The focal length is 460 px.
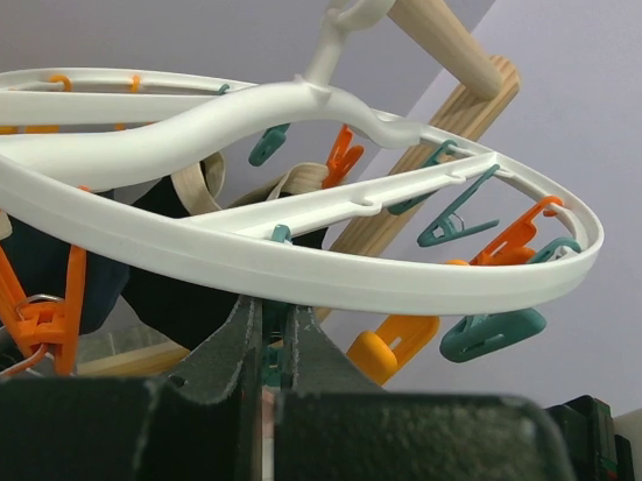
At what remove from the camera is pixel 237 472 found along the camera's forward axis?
0.06 meters

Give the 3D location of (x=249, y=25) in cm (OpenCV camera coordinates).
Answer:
(-7.1, -21.6, 45.2)

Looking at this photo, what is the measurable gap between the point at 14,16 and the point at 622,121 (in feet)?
2.40

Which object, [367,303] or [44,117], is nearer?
[367,303]

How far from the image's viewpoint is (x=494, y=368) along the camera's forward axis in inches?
29.95

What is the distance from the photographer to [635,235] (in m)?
0.66

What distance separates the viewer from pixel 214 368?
0.266 feet

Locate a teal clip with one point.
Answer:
(269,352)

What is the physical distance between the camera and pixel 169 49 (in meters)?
0.41

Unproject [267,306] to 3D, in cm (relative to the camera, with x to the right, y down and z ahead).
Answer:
(-1.5, 1.8, 12.4)

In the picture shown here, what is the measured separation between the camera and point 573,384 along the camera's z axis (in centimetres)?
70.3

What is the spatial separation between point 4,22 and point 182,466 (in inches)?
15.21

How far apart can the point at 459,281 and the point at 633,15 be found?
28.21 inches

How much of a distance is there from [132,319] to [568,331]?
665 millimetres

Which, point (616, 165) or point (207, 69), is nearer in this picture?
point (207, 69)

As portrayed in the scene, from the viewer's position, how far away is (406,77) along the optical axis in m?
0.73

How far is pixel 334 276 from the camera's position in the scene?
12.9 cm
